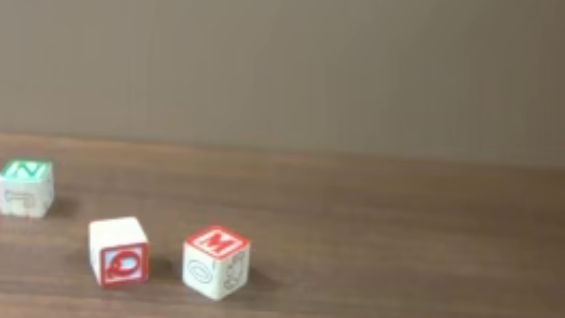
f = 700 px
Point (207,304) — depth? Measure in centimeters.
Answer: It's 41.7 centimeters away.
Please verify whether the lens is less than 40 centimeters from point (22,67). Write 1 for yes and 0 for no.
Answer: 0
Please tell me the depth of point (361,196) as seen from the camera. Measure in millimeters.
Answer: That's 564 millimeters.
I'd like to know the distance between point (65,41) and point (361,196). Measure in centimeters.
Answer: 27.5 centimeters or so.
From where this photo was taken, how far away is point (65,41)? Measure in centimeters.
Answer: About 58.0 centimeters.
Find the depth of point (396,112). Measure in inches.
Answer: I'd estimate 24.5 inches.
